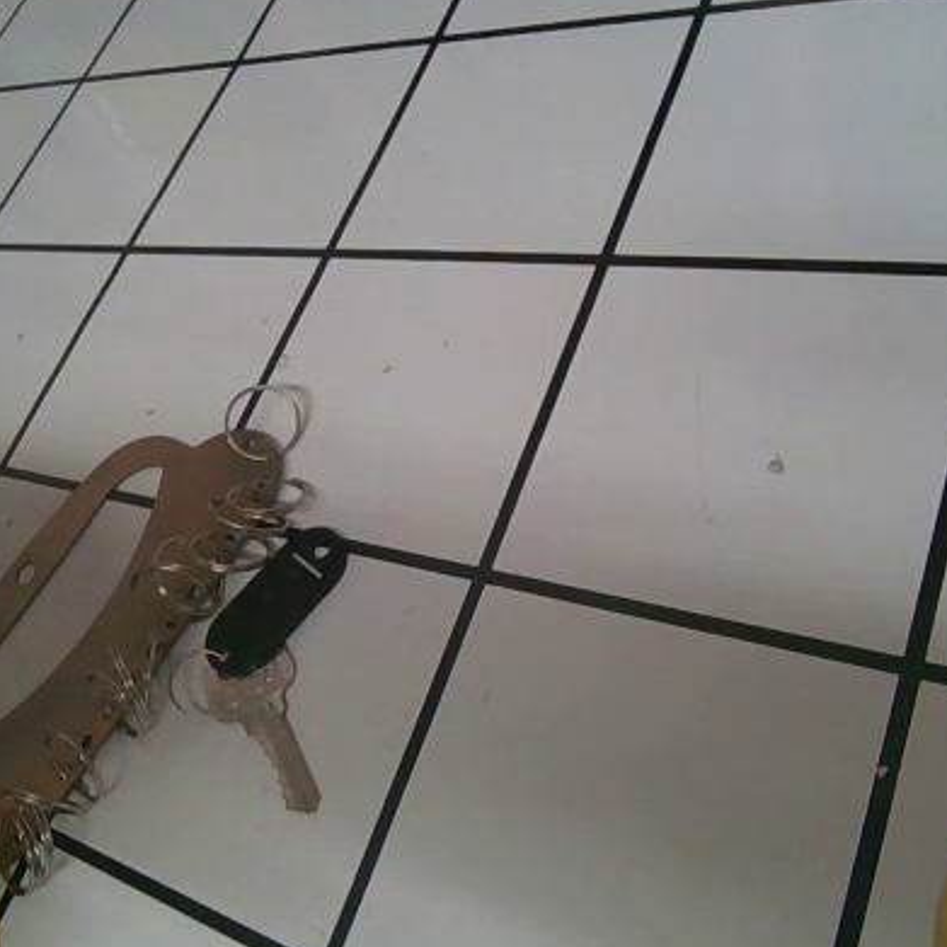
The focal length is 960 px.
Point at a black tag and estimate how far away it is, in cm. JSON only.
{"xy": [250, 633], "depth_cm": 25.9}
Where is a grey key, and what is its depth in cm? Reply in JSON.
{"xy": [250, 703], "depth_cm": 25.2}
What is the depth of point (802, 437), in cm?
22.2
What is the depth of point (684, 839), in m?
0.19
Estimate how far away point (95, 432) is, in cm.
32.9
